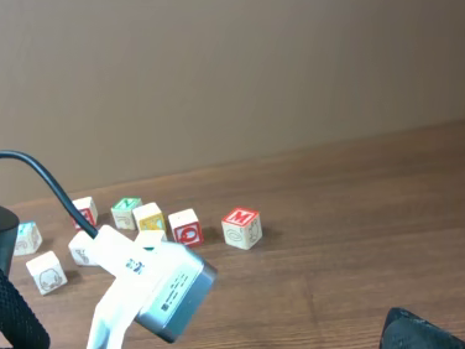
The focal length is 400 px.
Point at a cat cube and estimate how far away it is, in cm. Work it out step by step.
Location: (243, 229)
Endpoints: (238, 208), (245, 249)
Span in the image = sqrt((245 - 238)^2 + (249 - 208)^2) = 42 px
Physical span: about 4.6 cm
Distance from the camera = focal length * physical span / span in the image = 400 * 4.6 / 42 = 43.8 cm
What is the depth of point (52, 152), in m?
0.638
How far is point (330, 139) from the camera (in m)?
0.619
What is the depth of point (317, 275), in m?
0.371
